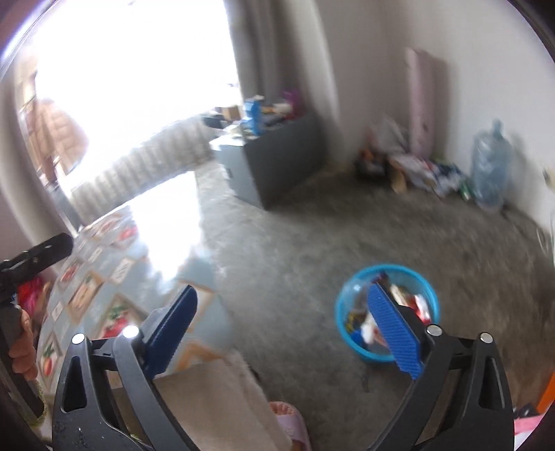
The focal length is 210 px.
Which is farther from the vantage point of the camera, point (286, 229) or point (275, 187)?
point (275, 187)

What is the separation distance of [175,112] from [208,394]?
7.901 feet

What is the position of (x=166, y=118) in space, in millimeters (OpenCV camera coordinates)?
(-1244, -1180, 1785)

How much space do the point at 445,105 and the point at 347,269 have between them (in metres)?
1.183

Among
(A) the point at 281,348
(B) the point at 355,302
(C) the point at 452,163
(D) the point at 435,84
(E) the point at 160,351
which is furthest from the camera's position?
(C) the point at 452,163

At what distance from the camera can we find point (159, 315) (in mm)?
73

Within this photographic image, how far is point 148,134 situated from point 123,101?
519mm

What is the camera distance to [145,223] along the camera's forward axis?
0.425 m

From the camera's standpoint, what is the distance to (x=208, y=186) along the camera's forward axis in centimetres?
167.8

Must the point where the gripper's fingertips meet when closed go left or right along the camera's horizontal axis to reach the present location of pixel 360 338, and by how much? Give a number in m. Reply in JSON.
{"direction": "right", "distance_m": 0.163}

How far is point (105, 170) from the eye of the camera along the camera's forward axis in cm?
168.6

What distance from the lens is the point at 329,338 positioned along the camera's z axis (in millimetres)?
578

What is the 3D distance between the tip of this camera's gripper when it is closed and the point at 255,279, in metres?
0.727

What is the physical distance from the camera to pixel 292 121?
1.105 metres

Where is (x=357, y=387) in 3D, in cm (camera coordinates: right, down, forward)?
(20.2, 43.3, 43.5)

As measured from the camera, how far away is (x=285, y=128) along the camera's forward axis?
1.089 m

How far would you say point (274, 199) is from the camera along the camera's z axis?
47.78 inches

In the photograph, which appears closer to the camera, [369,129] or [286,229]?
[286,229]

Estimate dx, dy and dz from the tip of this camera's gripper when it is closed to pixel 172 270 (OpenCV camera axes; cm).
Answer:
(-16.9, 2.6, 15.6)

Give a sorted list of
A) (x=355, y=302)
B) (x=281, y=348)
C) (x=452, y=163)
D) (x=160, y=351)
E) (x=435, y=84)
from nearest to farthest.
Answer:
(x=160, y=351)
(x=355, y=302)
(x=281, y=348)
(x=435, y=84)
(x=452, y=163)

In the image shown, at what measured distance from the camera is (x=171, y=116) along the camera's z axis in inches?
70.79

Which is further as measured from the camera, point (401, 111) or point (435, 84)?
point (401, 111)

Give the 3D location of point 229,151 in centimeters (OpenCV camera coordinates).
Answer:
(-28.6, -41.3, 104.7)

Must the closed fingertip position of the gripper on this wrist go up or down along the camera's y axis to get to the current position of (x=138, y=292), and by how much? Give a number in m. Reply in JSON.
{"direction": "down", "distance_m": 0.061}

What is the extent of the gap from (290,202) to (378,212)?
49.3cm

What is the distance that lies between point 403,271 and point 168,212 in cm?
58.5

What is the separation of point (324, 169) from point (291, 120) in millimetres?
431
